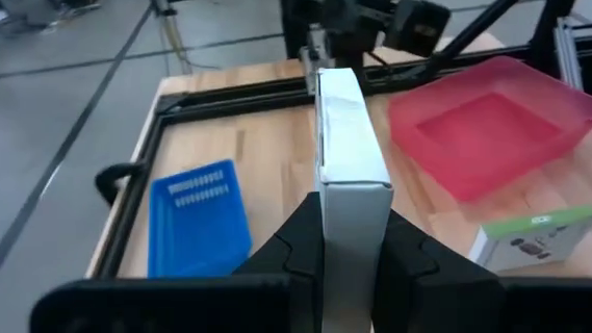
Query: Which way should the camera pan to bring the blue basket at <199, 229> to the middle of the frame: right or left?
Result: left
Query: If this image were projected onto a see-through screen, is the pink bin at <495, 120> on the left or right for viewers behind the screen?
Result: left
